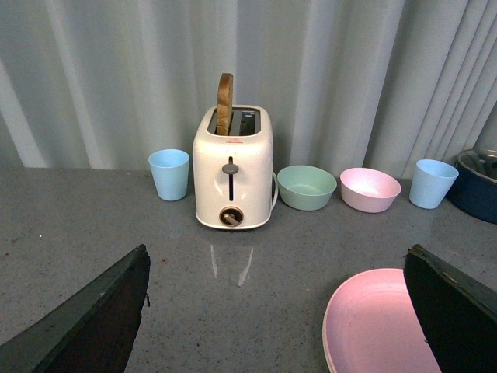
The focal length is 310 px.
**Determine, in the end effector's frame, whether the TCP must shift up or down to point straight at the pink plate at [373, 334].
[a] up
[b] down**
b

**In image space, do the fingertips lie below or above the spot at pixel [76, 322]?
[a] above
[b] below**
a

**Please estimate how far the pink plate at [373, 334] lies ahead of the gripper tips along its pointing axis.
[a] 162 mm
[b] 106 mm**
a

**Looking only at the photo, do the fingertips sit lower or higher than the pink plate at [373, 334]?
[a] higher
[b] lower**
a

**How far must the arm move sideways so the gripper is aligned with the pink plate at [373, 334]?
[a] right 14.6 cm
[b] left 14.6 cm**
a

